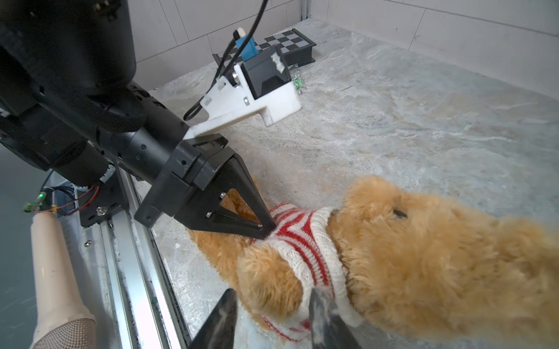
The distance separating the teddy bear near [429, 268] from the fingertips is 4 inches.
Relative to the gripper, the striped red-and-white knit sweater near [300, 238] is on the right.
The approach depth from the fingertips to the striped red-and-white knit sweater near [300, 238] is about 2 inches.
